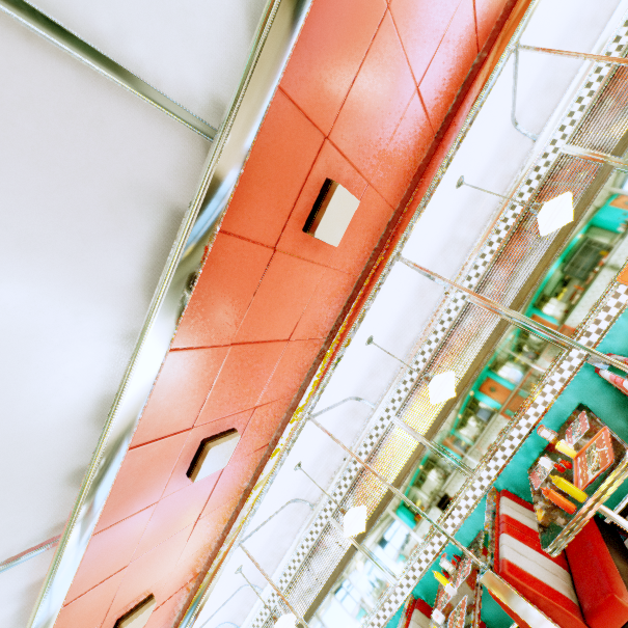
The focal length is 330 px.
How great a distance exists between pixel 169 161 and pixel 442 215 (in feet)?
10.9

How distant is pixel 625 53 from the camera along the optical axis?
3.74 m

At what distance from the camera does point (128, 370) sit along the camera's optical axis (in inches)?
52.1

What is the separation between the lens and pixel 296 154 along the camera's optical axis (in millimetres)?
1704

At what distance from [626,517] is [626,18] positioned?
544 centimetres

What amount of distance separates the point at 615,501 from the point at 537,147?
4.08m

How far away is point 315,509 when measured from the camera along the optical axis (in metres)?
5.31

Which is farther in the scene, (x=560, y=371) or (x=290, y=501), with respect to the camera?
(x=290, y=501)

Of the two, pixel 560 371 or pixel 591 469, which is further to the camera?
pixel 560 371

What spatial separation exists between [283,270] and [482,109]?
8.20 feet

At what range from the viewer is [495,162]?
408cm

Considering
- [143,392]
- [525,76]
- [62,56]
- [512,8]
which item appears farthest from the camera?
[525,76]

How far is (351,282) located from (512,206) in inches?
105

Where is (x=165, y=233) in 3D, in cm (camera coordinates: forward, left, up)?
(123, 55, 30)

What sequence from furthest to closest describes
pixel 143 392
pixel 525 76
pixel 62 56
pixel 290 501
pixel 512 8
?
pixel 290 501 > pixel 525 76 > pixel 512 8 > pixel 143 392 > pixel 62 56

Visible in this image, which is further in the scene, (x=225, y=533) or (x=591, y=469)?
(x=225, y=533)

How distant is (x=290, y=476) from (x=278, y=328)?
2901 millimetres

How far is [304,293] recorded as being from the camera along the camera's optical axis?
2477 millimetres

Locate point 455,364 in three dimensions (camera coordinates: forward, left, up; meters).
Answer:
(4.48, -1.89, -0.68)

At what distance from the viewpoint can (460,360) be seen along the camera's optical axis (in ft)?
14.7

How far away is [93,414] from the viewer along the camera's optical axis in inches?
55.2

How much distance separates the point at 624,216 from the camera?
3.72m

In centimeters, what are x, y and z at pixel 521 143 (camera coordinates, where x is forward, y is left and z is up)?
(406, -252, 207)
